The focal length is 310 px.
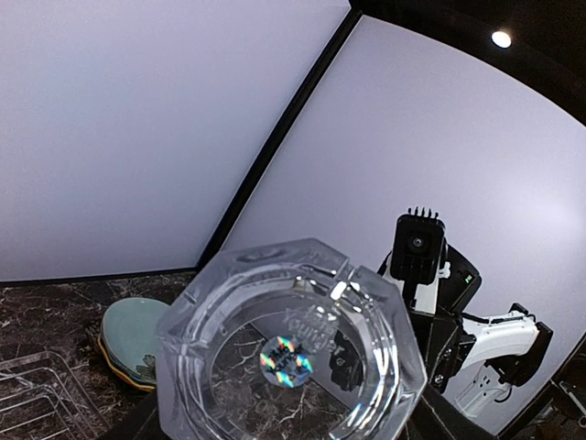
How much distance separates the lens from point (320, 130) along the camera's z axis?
2.776ft

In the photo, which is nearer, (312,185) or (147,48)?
(147,48)

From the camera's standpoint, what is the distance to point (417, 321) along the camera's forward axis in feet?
0.684

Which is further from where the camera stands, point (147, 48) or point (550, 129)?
point (550, 129)

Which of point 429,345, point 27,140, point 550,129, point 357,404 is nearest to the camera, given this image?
point 357,404

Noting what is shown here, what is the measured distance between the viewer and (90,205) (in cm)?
54.1

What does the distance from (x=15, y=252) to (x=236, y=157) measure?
0.592 m

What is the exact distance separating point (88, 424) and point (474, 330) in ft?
1.794

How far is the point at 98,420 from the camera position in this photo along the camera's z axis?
342 millimetres

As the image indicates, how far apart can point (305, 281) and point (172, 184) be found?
688 millimetres

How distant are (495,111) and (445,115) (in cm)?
13.7

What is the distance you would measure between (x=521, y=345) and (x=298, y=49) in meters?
0.822

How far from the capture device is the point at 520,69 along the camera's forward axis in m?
1.897

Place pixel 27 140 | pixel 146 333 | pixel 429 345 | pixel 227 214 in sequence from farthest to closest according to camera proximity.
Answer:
pixel 227 214
pixel 146 333
pixel 27 140
pixel 429 345

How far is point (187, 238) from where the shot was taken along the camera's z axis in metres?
0.860

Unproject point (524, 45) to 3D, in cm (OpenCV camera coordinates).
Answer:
(188.1, -138.3, 170.1)

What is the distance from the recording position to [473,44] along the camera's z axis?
81.46 inches

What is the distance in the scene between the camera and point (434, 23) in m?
2.206

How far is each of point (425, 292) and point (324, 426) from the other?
0.195m

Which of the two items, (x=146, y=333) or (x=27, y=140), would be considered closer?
(x=27, y=140)

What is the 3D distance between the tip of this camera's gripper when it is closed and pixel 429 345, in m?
0.127

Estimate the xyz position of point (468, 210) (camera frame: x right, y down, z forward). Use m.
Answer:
(0.437, -0.026, 0.665)

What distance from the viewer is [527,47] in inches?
66.20

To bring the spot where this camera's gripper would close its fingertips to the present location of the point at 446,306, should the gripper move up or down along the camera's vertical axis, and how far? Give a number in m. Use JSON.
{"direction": "down", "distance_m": 0.031}

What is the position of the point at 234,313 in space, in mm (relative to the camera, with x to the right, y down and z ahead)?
(-12, 23, 75)

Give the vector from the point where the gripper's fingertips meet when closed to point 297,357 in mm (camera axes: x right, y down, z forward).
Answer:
(0, -22, -23)

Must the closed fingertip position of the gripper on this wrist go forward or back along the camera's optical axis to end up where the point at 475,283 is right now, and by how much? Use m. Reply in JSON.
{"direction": "forward", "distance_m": 0.194}
